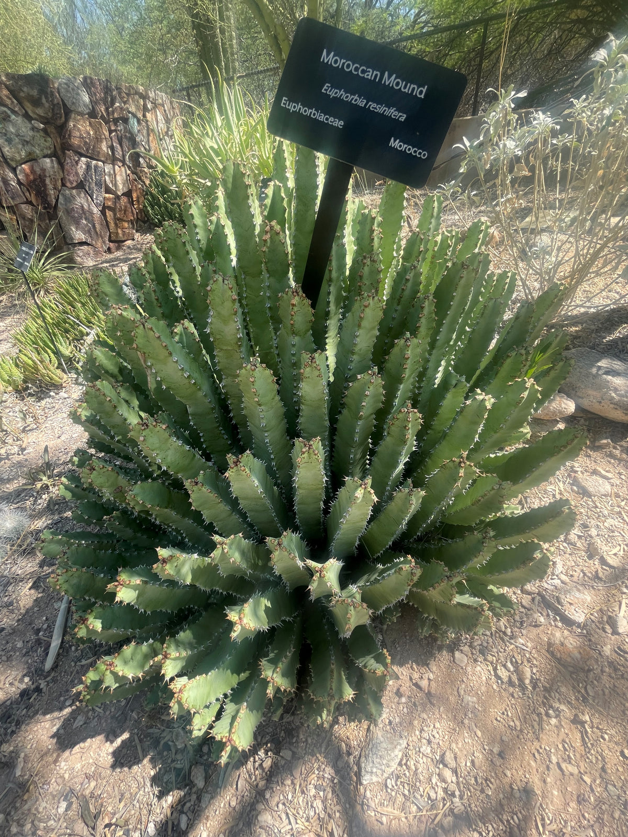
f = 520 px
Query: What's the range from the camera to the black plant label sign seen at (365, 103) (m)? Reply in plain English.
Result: The estimated depth of the black plant label sign seen at (365, 103) from the camera is 0.556 meters.
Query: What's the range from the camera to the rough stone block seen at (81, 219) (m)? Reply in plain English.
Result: The estimated depth of the rough stone block seen at (81, 219) from the camera is 2.095 meters.
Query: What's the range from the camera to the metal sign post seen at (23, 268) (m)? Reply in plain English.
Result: The estimated depth of the metal sign post seen at (23, 268) from the camera is 1.191 meters.
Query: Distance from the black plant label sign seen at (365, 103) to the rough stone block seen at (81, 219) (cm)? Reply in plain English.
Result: Straight-line distance, the rough stone block seen at (81, 219) to the black plant label sign seen at (365, 103): 189.4 centimeters.
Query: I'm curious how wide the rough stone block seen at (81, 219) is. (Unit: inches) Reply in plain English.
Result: Width-wise, the rough stone block seen at (81, 219) comes in at 6.4 inches.
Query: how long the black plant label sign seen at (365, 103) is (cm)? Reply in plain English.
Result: A ruler laid along the black plant label sign seen at (365, 103) would read about 18.8 centimeters.
